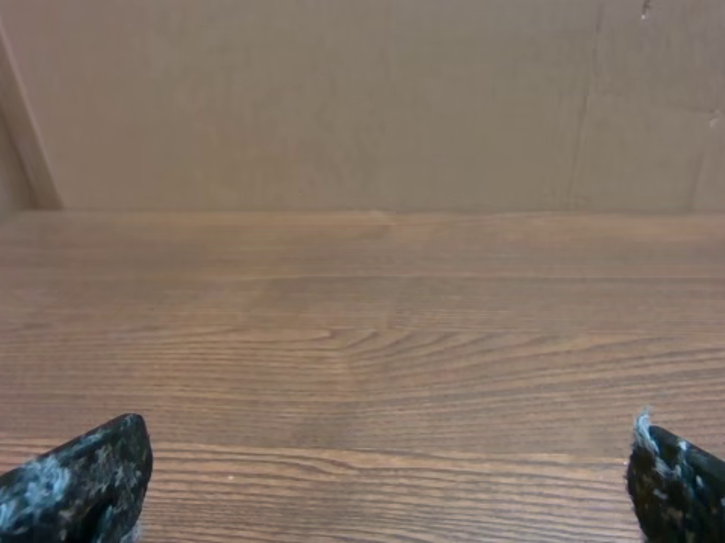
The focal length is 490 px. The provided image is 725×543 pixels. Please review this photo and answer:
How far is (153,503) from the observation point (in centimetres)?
28.3

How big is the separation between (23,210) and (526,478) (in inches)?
28.84

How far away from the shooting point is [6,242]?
615 millimetres

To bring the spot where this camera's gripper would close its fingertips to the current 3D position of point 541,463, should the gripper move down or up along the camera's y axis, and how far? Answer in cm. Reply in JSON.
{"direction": "down", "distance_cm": 8.0}

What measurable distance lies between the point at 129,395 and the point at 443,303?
0.257 meters

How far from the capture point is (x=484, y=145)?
0.576 metres

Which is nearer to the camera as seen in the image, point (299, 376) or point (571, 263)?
point (299, 376)

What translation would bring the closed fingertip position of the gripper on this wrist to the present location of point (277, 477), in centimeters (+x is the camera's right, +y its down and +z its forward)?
(-5.6, 8.7, 19.6)

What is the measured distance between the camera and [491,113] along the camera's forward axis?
0.557 m

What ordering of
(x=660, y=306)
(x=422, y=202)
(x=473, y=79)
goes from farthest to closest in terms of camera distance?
(x=422, y=202) > (x=473, y=79) > (x=660, y=306)

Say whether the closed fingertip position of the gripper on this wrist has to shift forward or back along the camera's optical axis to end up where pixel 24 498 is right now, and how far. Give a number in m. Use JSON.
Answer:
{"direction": "back", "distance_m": 0.027}

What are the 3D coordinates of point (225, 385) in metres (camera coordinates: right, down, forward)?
(-0.099, 0.083, 0.364)

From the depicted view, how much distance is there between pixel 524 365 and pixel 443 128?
0.323 metres

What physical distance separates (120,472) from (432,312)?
1.147ft

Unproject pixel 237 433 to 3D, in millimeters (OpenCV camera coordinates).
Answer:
(-80, 105, 323)

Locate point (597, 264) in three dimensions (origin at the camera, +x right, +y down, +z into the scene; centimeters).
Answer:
(23.5, -0.7, 47.4)

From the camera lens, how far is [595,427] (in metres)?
0.300

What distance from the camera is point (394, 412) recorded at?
32.7 cm

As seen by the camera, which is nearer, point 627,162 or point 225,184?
point 627,162

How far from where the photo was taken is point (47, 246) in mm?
595

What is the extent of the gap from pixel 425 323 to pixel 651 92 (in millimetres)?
378

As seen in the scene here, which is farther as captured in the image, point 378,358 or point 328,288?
point 328,288

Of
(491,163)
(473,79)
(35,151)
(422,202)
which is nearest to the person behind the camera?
(473,79)

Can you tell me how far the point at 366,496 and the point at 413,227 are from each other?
35.5 centimetres

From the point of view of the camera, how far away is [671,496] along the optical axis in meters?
0.079

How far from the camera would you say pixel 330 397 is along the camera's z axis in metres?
0.345

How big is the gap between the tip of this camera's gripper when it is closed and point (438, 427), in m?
0.232
